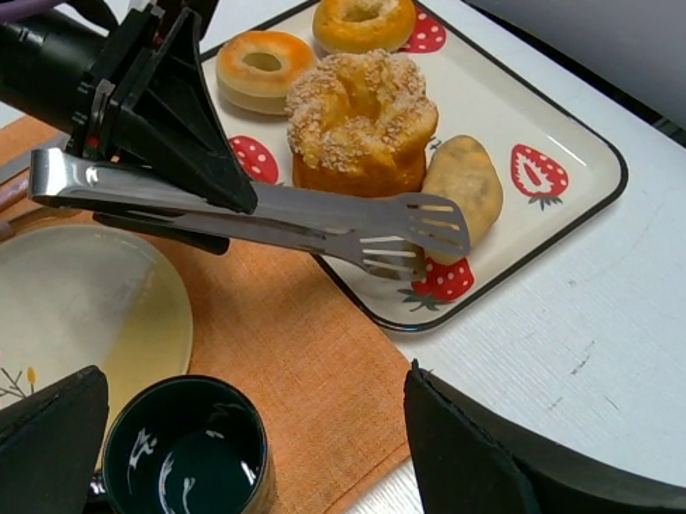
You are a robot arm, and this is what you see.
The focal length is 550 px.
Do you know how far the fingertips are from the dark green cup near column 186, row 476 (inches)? roughly 9 inches
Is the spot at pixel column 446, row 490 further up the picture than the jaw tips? no
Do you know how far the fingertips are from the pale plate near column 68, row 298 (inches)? roughly 12 inches
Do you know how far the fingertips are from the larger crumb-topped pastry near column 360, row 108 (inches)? roughly 13 inches
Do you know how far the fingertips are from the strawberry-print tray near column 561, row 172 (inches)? roughly 16 inches
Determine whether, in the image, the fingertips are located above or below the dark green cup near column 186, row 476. above
